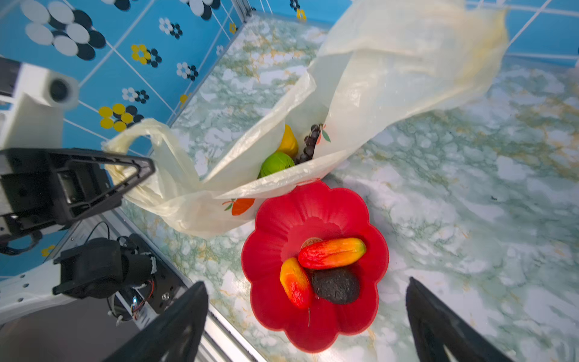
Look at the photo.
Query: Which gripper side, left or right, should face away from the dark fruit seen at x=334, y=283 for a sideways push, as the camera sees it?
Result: left
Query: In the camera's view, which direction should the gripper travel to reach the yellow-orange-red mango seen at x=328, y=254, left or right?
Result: right
